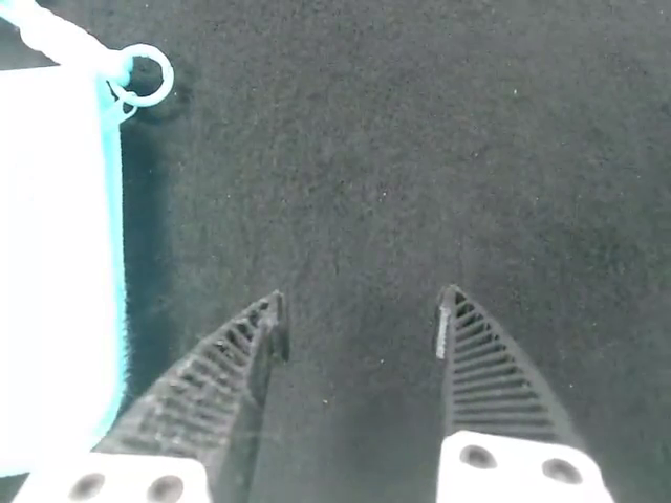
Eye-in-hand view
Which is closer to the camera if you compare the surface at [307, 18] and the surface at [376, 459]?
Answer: surface at [376, 459]
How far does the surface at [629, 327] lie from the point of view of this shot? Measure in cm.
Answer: 17.7
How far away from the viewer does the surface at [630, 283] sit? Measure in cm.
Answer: 18.2
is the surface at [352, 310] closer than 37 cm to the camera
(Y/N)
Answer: Y
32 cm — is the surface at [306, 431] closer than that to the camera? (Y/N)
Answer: Y
